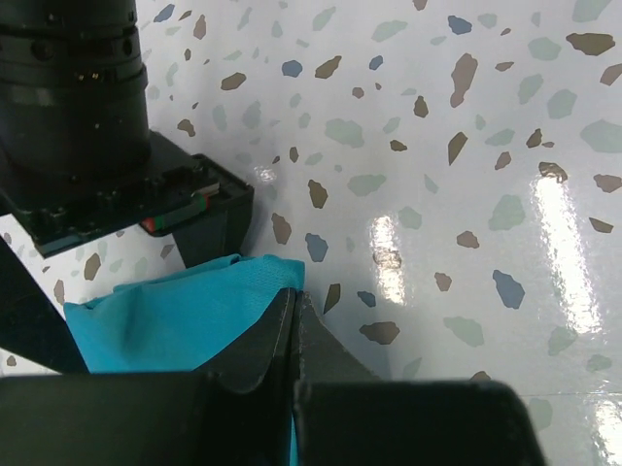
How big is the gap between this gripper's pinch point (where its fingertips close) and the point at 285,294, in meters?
0.014

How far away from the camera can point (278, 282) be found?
7.20 inches

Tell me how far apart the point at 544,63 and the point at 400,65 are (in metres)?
0.074

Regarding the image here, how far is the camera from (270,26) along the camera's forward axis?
0.858ft

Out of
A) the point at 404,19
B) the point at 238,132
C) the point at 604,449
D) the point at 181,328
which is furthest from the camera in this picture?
the point at 238,132

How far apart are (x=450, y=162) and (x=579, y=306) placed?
9.1cm

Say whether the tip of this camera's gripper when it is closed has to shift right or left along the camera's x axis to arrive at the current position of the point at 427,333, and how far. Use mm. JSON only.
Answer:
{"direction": "right", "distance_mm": 64}

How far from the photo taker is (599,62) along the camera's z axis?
18.3cm

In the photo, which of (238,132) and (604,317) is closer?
(604,317)

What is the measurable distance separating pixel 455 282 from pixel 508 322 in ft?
0.100

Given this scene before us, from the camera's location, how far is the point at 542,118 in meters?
0.188

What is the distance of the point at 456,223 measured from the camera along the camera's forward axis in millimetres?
195

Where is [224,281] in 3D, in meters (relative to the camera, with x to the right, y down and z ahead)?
(-0.048, 0.023, 0.194)

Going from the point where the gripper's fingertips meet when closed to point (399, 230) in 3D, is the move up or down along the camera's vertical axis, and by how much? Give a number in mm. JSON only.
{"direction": "up", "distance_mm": 27}

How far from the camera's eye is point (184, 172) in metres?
0.178

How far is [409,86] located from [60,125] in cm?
17.3

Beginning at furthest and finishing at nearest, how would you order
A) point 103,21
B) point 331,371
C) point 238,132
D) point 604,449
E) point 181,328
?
1. point 238,132
2. point 181,328
3. point 604,449
4. point 103,21
5. point 331,371

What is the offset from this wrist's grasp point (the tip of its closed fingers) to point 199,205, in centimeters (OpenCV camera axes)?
(-4.7, -3.9, 3.0)

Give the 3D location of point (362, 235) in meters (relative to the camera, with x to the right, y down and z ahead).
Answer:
(0.025, 0.000, 0.213)

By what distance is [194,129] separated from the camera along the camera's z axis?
271 mm

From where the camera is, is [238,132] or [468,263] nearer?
[468,263]

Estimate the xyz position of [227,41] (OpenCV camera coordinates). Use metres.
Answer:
(-0.065, -0.142, 0.273)

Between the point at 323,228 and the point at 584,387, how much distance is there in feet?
0.479

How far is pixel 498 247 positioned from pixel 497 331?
0.041 meters

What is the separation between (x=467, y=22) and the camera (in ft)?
0.690

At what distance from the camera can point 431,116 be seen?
209 millimetres
